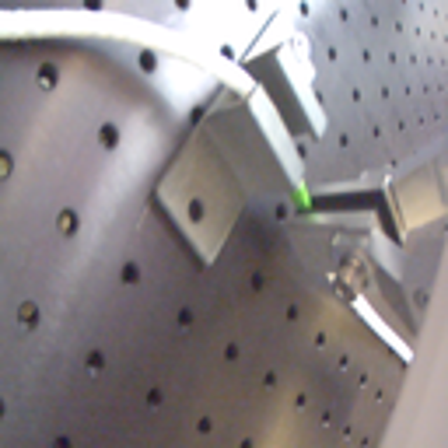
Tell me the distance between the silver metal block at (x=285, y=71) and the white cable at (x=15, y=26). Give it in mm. 88
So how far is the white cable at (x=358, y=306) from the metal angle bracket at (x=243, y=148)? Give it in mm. 108
